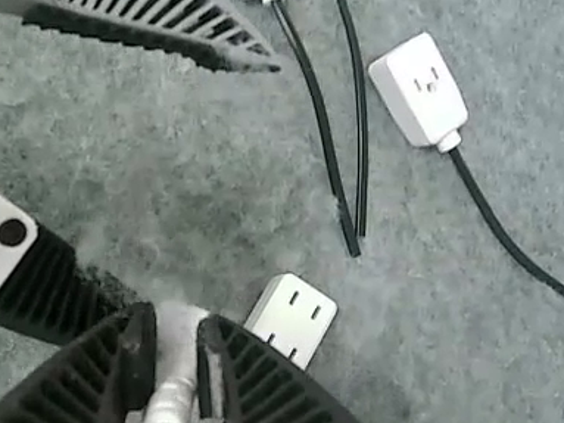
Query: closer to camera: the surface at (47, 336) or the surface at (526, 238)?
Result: That's the surface at (47, 336).
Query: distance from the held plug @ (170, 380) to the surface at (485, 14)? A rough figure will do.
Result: Just about 32 centimetres.
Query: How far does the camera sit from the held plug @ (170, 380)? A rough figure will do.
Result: I'd estimate 12 centimetres.
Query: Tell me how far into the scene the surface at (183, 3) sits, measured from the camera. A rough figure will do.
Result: Depth: 14 centimetres.
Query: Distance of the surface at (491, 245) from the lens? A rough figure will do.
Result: 36 centimetres from the camera.
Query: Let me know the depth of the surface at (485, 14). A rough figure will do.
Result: Depth: 38 centimetres.
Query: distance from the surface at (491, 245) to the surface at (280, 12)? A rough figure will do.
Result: About 16 centimetres, straight-line.
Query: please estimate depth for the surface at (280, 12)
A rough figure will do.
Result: Estimated at 32 centimetres.
